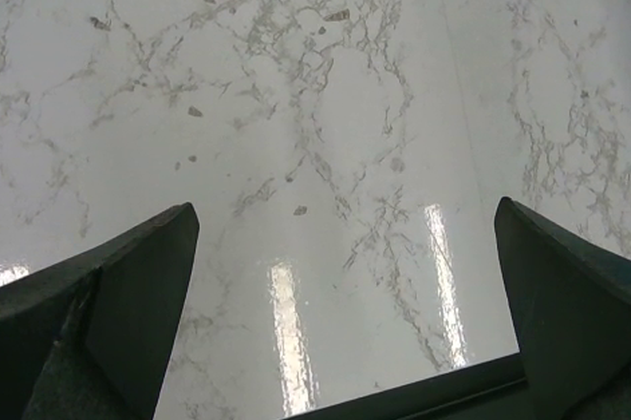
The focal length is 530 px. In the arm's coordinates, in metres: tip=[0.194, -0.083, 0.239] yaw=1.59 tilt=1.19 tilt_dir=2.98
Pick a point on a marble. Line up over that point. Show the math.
Marble: at (334, 36)
Going straight down, the gripper lands at: (206, 263)
Error right in the picture ≈ 0.091 m
Error up in the picture ≈ 0.185 m
Picture right, in the arm's axes = (cos(yaw), sin(yaw)) = (cos(1.59), sin(1.59)) = (-0.019, 1.000)
Picture up, in the arm's axes = (-sin(yaw), cos(yaw)) = (-1.000, -0.019)
Move = error right * picture right + error up * picture up = 0.091 * (-0.019, 1.000) + 0.185 * (-1.000, -0.019) = (-0.187, 0.087) m
Target = tip + move = (0.194, -0.083) + (-0.187, 0.087) = (0.007, 0.004) m
Length of the move = sqrt((-0.187)^2 + 0.087^2) = 0.206 m
Lined up to begin with (within 0.02 m)? 0.206 >= 0.02, so no
